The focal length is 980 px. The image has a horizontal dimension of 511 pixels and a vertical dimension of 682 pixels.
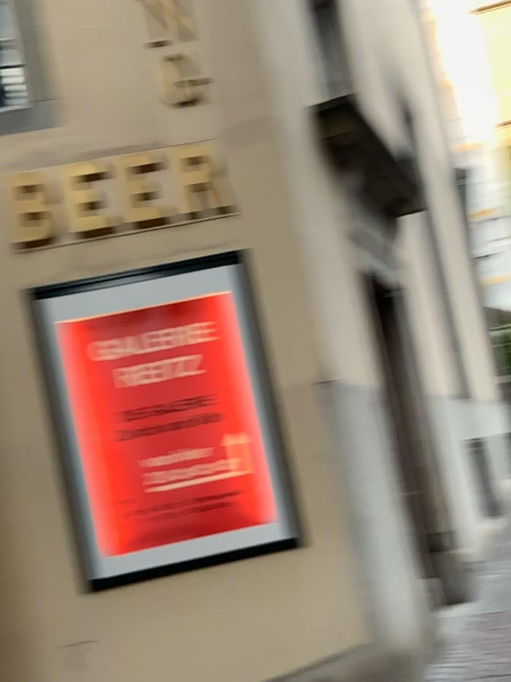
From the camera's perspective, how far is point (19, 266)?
4.72m

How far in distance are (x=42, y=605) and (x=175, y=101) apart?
248cm

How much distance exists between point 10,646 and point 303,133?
2.83m

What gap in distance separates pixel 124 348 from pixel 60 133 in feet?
3.51

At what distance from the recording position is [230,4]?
16.4 ft

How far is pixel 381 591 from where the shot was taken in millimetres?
4652

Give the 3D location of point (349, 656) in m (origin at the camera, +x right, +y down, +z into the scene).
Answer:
(0.44, 1.49, 4.53)

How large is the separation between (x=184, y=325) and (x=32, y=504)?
111 centimetres

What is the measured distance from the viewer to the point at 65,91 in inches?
191

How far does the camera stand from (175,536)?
4.66m

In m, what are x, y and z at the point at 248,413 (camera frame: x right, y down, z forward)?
(-0.03, 0.34, 4.68)

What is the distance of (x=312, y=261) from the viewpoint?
4.78 m

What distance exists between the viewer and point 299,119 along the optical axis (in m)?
4.95

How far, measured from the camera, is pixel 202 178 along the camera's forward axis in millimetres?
4811

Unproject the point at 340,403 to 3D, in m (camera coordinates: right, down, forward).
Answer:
(0.40, 0.30, 4.68)

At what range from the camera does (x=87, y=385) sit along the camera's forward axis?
4751 millimetres
